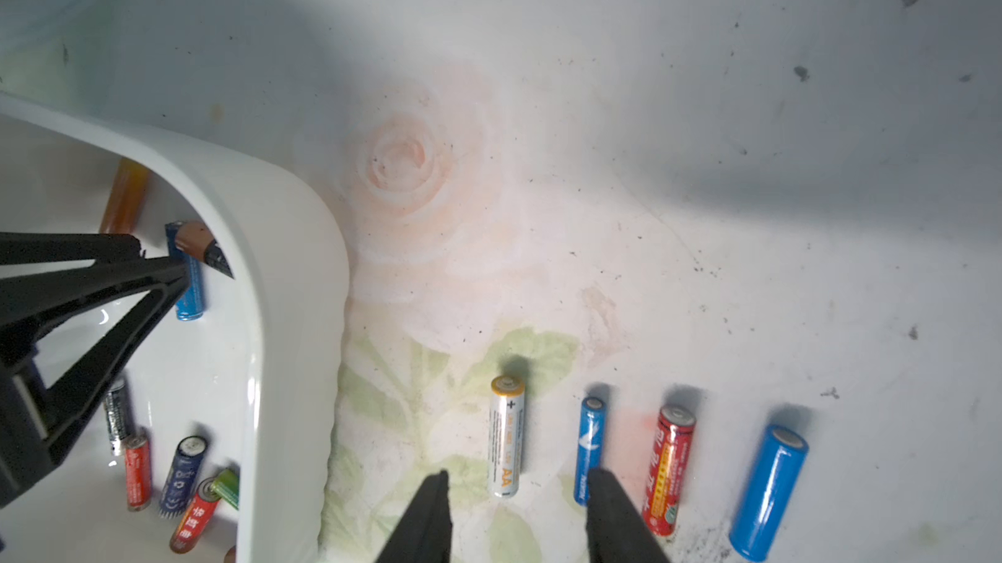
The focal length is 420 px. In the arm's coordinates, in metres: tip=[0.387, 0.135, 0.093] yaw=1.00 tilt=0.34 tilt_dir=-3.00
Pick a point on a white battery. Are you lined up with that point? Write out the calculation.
White battery: at (508, 391)
Where the gripper would land: (552, 337)
Gap right in the image ~ -0.016 m
Gap up in the image ~ -0.020 m
Image right, in the arm's axes = (cos(yaw), sin(yaw)) = (cos(1.00), sin(1.00)) = (0.540, 0.841)
Image up, in the arm's axes = (-sin(yaw), cos(yaw)) = (-0.841, 0.540)
Move = gap right * image right + gap up * image up = -0.016 * (0.540, 0.841) + (-0.020) * (-0.841, 0.540) = (0.008, -0.024) m
New position = tip + move = (0.387, 0.135) + (0.008, -0.024) = (0.395, 0.111) m
Length of the move = sqrt(0.008**2 + (-0.024)**2) = 0.025 m
Lined up (within 0.02 m)? 0.025 >= 0.02, so no
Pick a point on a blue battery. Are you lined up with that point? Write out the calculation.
Blue battery: at (784, 448)
Where the gripper would land: (552, 337)
Gap right in the image ~ 0.087 m
Gap up in the image ~ -0.028 m
Image right, in the arm's axes = (cos(yaw), sin(yaw)) = (cos(1.00), sin(1.00)) = (0.540, 0.841)
Image up, in the arm's axes = (-sin(yaw), cos(yaw)) = (-0.841, 0.540)
Move = gap right * image right + gap up * image up = 0.087 * (0.540, 0.841) + (-0.028) * (-0.841, 0.540) = (0.071, 0.058) m
New position = tip + move = (0.387, 0.135) + (0.071, 0.058) = (0.458, 0.193) m
Length of the move = sqrt(0.071**2 + 0.058**2) = 0.092 m
Lined up (within 0.02 m)? 0.092 >= 0.02, so no
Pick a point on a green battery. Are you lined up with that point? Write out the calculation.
Green battery: at (227, 479)
Where the gripper would land: (552, 337)
Gap right in the image ~ -0.169 m
Gap up in the image ~ -0.090 m
Image right, in the arm's axes = (cos(yaw), sin(yaw)) = (cos(1.00), sin(1.00)) = (0.540, 0.841)
Image up, in the arm's axes = (-sin(yaw), cos(yaw)) = (-0.841, 0.540)
Move = gap right * image right + gap up * image up = -0.169 * (0.540, 0.841) + (-0.090) * (-0.841, 0.540) = (-0.016, -0.191) m
New position = tip + move = (0.387, 0.135) + (-0.016, -0.191) = (0.371, -0.056) m
Length of the move = sqrt((-0.016)**2 + (-0.191)**2) = 0.192 m
Lined up (within 0.02 m)? 0.192 >= 0.02, so no
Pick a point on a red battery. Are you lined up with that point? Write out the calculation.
Red battery: at (677, 422)
Where the gripper would land: (552, 337)
Gap right in the image ~ 0.050 m
Gap up in the image ~ -0.024 m
Image right, in the arm's axes = (cos(yaw), sin(yaw)) = (cos(1.00), sin(1.00)) = (0.540, 0.841)
Image up, in the arm's axes = (-sin(yaw), cos(yaw)) = (-0.841, 0.540)
Move = gap right * image right + gap up * image up = 0.050 * (0.540, 0.841) + (-0.024) * (-0.841, 0.540) = (0.047, 0.029) m
New position = tip + move = (0.387, 0.135) + (0.047, 0.029) = (0.434, 0.164) m
Length of the move = sqrt(0.047**2 + 0.029**2) = 0.055 m
Lined up (within 0.02 m)? 0.055 >= 0.02, so no
